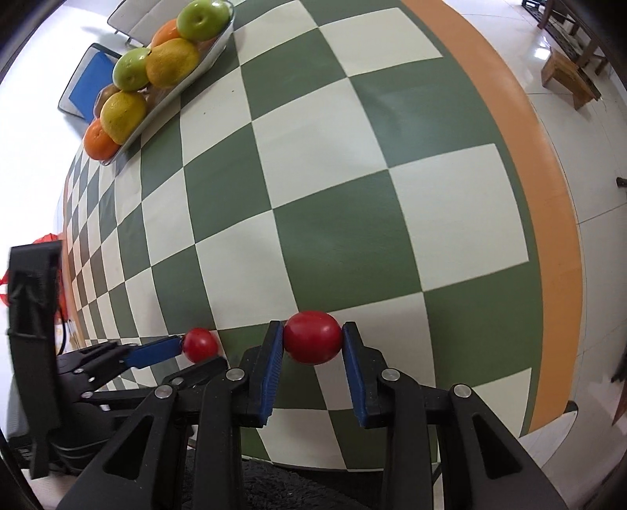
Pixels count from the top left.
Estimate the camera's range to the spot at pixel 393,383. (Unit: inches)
2.8 in
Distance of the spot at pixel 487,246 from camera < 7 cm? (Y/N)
N
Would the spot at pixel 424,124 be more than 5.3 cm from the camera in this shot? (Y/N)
Y
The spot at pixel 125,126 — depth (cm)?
17.0 cm
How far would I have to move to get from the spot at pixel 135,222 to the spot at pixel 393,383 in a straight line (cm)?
28.5 cm
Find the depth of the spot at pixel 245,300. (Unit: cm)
16.9 cm
